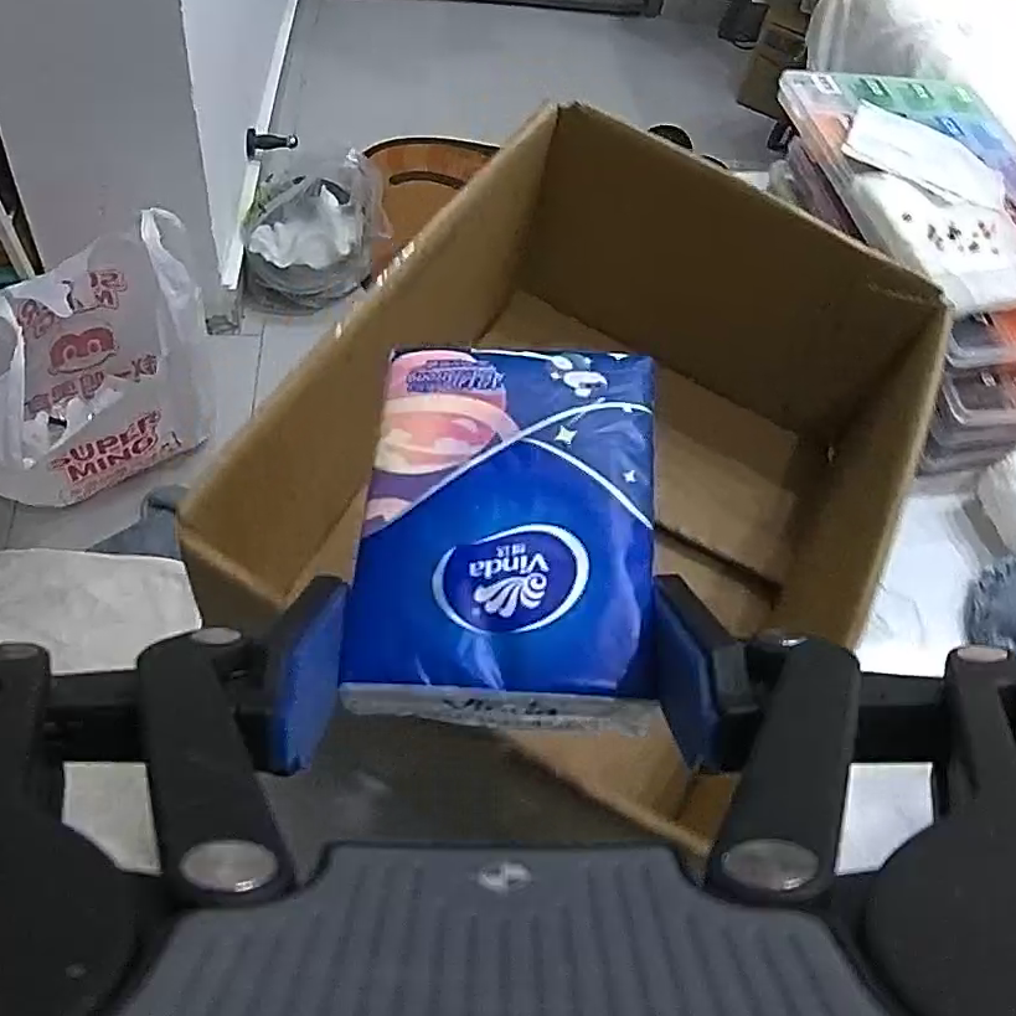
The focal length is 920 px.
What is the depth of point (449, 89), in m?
1.639
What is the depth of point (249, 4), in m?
1.233
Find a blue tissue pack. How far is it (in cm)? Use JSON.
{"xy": [508, 535], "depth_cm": 14.8}
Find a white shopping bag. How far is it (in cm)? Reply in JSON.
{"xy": [87, 361], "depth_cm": 98.2}
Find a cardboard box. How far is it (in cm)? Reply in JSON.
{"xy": [783, 36], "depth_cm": 156.6}
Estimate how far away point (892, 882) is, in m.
0.054
